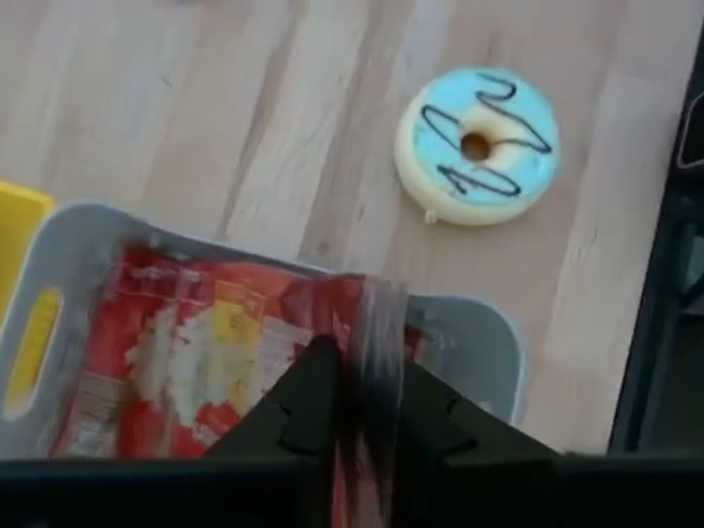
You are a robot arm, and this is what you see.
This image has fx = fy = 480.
> To centre the doughnut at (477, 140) in view, should the wrist camera pan left or right?
right
> Is the doughnut closer to the image's left edge than to its right edge?
no
